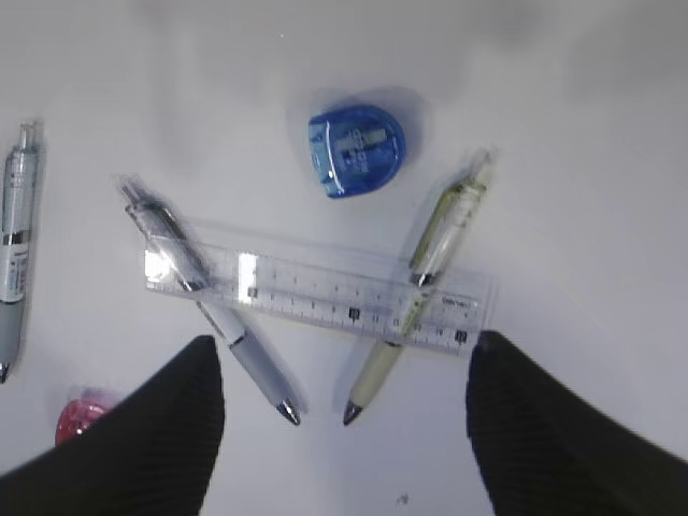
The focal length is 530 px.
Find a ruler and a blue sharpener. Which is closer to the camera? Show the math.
Ruler: at (347, 301), depth ≈ 25.3 cm
Blue sharpener: at (357, 142), depth ≈ 22.0 cm
Compare the depths: 22.0 < 25.3
Answer: blue sharpener
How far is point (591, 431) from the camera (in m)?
0.078
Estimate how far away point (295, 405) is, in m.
0.282
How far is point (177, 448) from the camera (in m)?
0.092
